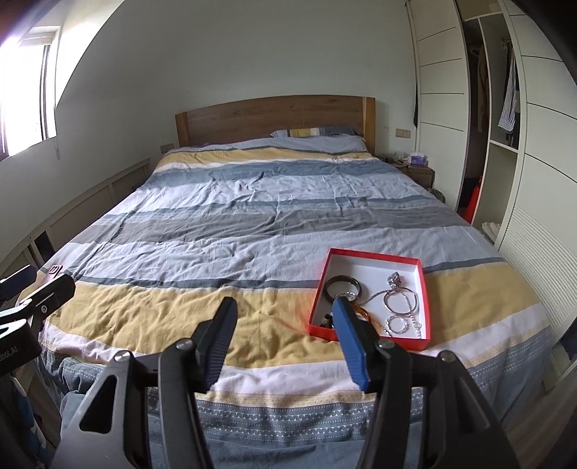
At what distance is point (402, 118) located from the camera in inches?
66.94

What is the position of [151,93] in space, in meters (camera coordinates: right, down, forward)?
(-1.377, -1.533, 1.579)

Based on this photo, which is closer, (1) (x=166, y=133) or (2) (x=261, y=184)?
(2) (x=261, y=184)

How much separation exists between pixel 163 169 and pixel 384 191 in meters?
1.481

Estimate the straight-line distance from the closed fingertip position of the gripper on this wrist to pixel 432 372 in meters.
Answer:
0.089

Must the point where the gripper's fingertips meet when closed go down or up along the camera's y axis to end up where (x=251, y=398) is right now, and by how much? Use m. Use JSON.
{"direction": "down", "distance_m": 0.179}

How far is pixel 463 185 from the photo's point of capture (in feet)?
4.123

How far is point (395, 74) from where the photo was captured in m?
1.456

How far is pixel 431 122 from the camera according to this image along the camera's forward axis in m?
1.461

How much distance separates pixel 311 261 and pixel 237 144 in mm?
1448

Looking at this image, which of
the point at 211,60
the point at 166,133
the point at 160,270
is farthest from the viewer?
the point at 166,133

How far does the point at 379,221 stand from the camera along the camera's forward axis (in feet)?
2.116

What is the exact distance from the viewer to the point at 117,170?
1.516 m

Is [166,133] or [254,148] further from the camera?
[166,133]

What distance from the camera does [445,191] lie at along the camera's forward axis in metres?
1.458

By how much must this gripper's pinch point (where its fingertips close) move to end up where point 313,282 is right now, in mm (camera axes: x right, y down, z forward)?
(56, 45, 322)

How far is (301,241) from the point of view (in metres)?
0.582

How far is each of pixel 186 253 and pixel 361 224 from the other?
502 mm

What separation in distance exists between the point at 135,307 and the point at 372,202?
32.26 inches

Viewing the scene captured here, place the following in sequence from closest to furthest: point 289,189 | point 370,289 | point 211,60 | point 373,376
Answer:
point 373,376
point 370,289
point 289,189
point 211,60

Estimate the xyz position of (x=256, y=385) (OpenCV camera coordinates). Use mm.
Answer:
(-41, 201, 266)

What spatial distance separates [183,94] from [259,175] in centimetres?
146.5

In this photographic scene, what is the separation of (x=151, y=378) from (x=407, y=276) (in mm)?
492

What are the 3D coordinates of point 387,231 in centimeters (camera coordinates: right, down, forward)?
(29.0, -3.4, 58.5)

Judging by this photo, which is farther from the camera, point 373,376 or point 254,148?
point 254,148

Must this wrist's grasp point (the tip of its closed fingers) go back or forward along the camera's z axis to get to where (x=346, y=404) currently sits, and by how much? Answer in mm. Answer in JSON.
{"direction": "forward", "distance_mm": 100}

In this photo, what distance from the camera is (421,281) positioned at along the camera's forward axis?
0.381 metres
